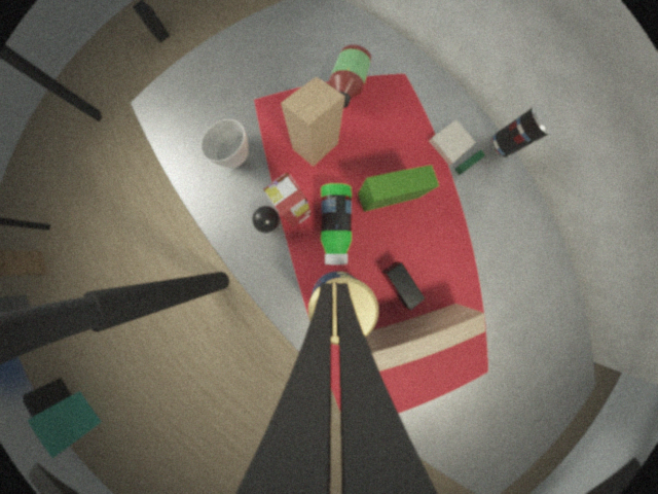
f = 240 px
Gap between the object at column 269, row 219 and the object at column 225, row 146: 3 in
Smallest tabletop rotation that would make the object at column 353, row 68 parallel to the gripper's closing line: 74°
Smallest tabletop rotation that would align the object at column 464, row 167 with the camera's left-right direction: 35°
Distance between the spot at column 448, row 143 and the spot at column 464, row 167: 2 in
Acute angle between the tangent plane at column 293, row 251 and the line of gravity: 87°
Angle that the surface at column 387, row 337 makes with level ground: 90°
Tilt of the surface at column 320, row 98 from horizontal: 0°
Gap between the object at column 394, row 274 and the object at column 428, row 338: 1 in
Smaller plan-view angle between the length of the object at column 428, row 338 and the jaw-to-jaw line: 12°
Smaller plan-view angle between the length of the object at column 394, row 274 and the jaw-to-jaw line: 56°
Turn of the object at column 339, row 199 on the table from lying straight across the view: 90°
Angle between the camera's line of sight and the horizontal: 87°
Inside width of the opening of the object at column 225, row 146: 3 in
